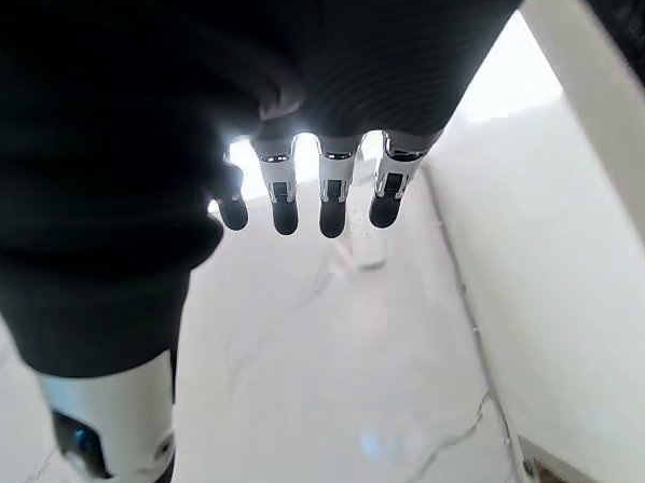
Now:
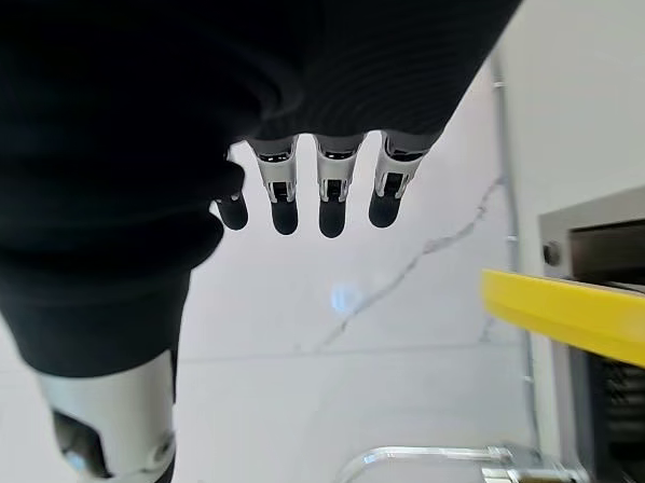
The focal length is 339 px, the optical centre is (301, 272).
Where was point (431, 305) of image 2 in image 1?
[435, 474]
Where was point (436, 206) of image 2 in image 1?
[428, 392]
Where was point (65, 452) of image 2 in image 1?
on the gripper
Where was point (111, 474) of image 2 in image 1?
on the gripper
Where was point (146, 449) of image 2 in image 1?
on the gripper
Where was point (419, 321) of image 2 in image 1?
out of view
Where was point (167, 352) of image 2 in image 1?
on the gripper
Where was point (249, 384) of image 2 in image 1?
out of view
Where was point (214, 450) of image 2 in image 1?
out of view
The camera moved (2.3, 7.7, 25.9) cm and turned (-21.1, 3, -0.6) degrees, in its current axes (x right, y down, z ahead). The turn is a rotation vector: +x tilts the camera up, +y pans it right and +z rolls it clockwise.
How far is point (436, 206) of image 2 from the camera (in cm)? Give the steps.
Same point in image 1: (428, 392)
Lens distortion: small
Corrected for the turn = (428, 392) rotated by (21.1, -3, 0.6) degrees = (401, 263)
Shift in y = 263 - 206 = 57 px
Pixels from centre = 263 - 272 = -9 px
Depth = (focal length * move down - pixels from centre * move ahead) / shift = (339 * 7.7 - (-9) * 25.9) / 57 = (2610.3 - (-233.1)) / 57 = 2843.4 / 57 = 49.9 cm
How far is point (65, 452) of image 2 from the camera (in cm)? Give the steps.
Same point in image 1: it moves with the camera, so can't triangulate
Estimated depth ~ 7.1 cm
